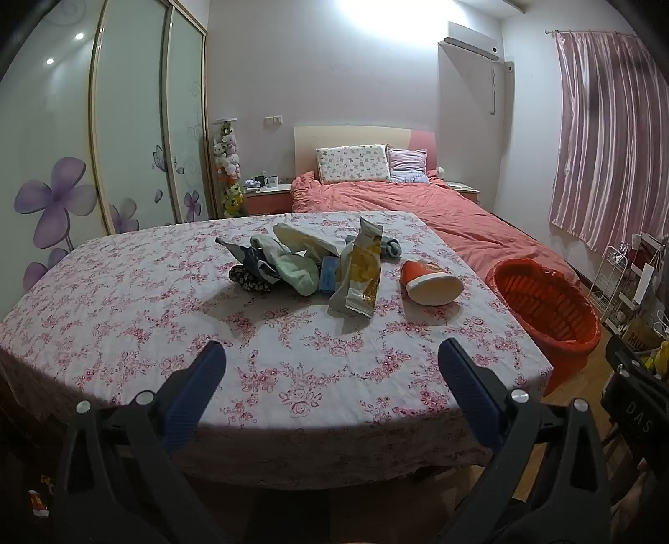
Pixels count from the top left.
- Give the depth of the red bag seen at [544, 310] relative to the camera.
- ~44.5 centimetres
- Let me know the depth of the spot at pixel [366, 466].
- ~23.3 centimetres
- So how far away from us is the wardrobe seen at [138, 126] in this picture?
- ~95.9 centimetres
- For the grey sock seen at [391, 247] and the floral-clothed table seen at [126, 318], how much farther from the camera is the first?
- ~15.6 centimetres
